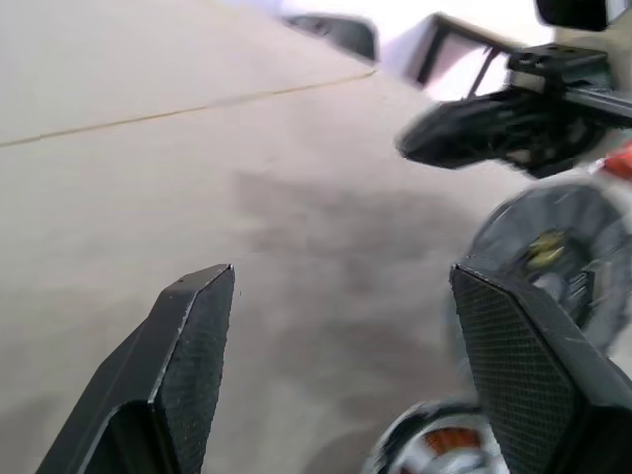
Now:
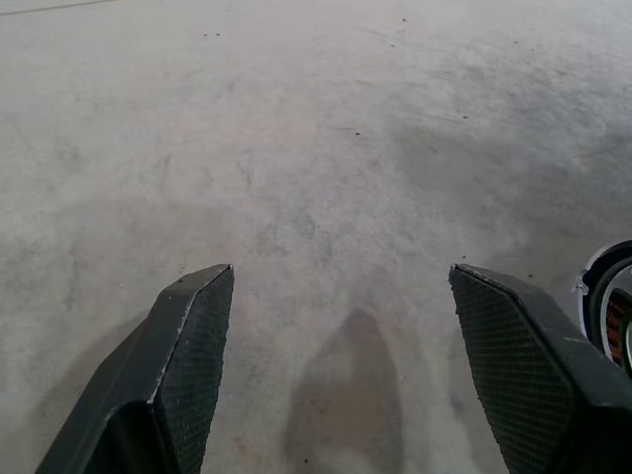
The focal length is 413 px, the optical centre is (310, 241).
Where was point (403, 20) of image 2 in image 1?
[268, 160]
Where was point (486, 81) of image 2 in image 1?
[335, 222]
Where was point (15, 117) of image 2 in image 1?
out of view
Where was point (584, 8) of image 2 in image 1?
hidden
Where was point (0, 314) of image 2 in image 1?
out of view
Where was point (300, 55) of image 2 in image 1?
[168, 205]
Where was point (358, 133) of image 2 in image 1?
hidden
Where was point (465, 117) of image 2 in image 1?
[313, 262]
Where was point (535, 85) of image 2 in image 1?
[376, 223]
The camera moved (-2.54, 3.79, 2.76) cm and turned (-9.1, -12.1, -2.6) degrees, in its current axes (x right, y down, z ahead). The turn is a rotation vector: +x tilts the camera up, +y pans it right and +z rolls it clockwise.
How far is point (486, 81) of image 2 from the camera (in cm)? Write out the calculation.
Match in image 1: (335, 222)
Lens distortion: small
With the camera's turn undone = (335, 222) rotated by (9.1, 12.1, 2.6) degrees = (429, 156)
Parallax in y = 156 - 81 = 75 px
Pixels from centre = 156 - 241 = -85 px
Depth = (focal length * move down - pixels from centre * move ahead) / parallax = (413 * 3.79 - (-85) * 2.76) / 75 = (1565.27 - (-234.6)) / 75 = 1799.87 / 75 = 24.0 cm
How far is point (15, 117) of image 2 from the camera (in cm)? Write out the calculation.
Match in image 1: out of view, so can't triangulate
Depth by eye: about 16.0 cm
